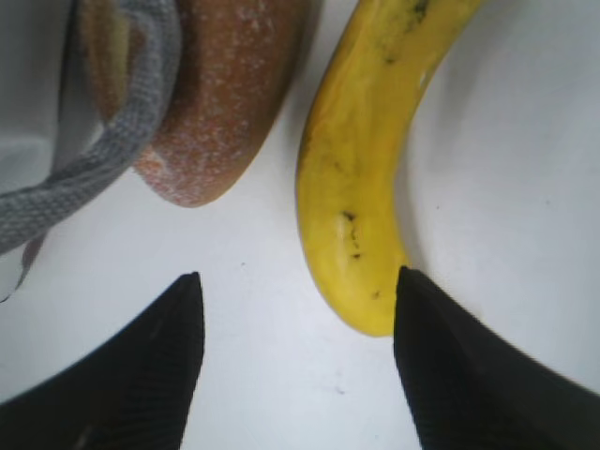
Quick one: the bread near (233,93) nearer the lens than the spot at pixel (369,329)?
1) Yes
2) No
Answer: 1
Depth estimate for the spot at pixel (41,98), please.
1) 20.1 cm
2) 41.0 cm
Answer: 1
Could you estimate how far the spot at pixel (380,257) is from the camera?
1) 28.8 cm
2) 17.0 cm
3) 10.1 cm
Answer: 2
How far away does the spot at pixel (152,43) sit from the point where this was shot?
1) 30.6 cm
2) 11.4 cm
3) 7.0 cm
4) 18.7 cm
Answer: 2
What's the camera's distance to the spot at pixel (338,302)?
1) 18.0 cm
2) 63.4 cm
3) 33.8 cm
Answer: 1
For this photo, is the spot at pixel (115,152) or the spot at pixel (499,414) closer to the camera?
1) the spot at pixel (115,152)
2) the spot at pixel (499,414)
Answer: 2
How much is the distance from the bread near (233,93) to the spot at pixel (41,98)?
1) 23.4 cm
2) 10.8 cm
3) 5.0 cm
4) 2.3 cm
Answer: 2
